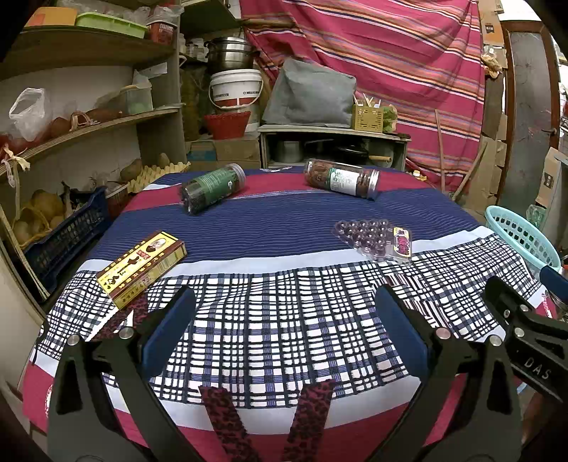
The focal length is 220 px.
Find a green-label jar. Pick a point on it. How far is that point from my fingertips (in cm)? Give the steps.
Where the fingertips would meet: pixel (283, 283), depth: about 13.1 cm
Green-label jar: pixel (212, 188), depth: about 37.1 cm
Ahead = object depth - fingertip depth = 37.1 - 13.1 = 24.0 cm
Right of the fingertips: about -12.7 cm
Down from the fingertips: about -10.1 cm
Straight-line distance = sqrt(ahead^2 + right^2 + down^2) = sqrt(24.0^2 + (-12.7)^2 + (-10.1)^2) = 29.0 cm
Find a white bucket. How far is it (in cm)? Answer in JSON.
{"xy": [235, 89], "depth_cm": 100.6}
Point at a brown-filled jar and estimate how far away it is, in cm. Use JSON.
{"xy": [341, 180], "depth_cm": 40.5}
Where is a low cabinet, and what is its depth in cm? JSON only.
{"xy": [330, 146], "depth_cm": 115.5}
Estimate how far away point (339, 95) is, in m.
0.94
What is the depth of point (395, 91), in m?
1.14
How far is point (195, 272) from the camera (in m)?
0.24
